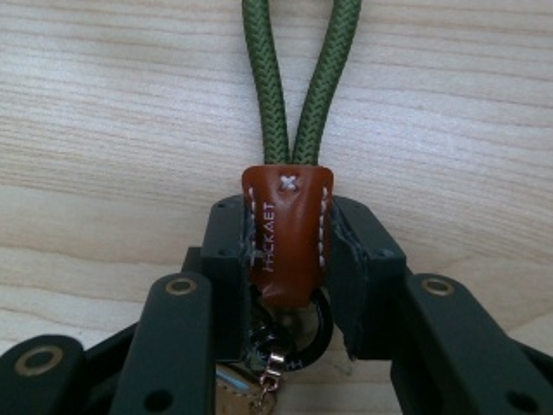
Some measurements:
<question>What's the distance to the keychain located at (287, 229) from the camera position?</question>
<answer>The keychain located at (287, 229) sits about 8.5 centimetres away.</answer>
<question>Looking at this photo, what's the depth of the spot at (125, 30)?</question>
<answer>11.0 centimetres from the camera.</answer>
<question>Between the spot at (287, 189) and the spot at (470, 153), which is further from where the shot was taken?</question>
<answer>The farther one is the spot at (470, 153).</answer>
<question>Please determine how far apart the spot at (346, 287) and the keychain located at (287, 229) are.</question>
<answer>Looks like 1.8 centimetres.</answer>
<question>How far away from the viewer does the spot at (12, 270) sit?</question>
<answer>Looks like 11.2 centimetres.</answer>
<question>Estimate how far from the lens the spot at (346, 287) is.</question>
<answer>8.0 centimetres.</answer>
<question>In this image, which is closer: the spot at (268, 220) or the spot at (227, 25)?</question>
<answer>The spot at (268, 220) sits closer.</answer>
